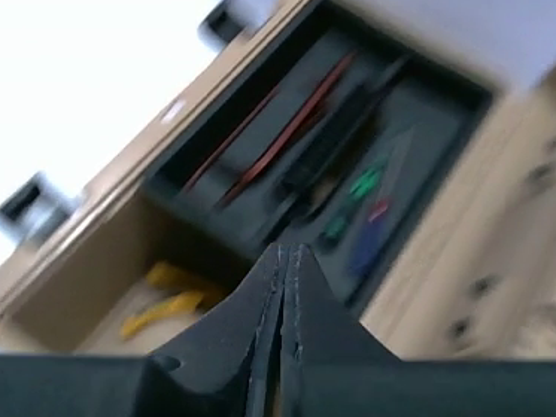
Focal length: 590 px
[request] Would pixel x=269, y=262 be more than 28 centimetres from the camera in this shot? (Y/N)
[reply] N
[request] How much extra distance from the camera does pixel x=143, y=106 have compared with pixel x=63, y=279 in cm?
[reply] 24.7 centimetres
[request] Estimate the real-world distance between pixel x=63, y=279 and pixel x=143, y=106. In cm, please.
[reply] 30.3 centimetres
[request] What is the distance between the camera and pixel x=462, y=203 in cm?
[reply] 47.3 centimetres
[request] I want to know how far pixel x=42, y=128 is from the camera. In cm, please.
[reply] 67.8 centimetres
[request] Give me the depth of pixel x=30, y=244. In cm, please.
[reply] 43.4 centimetres
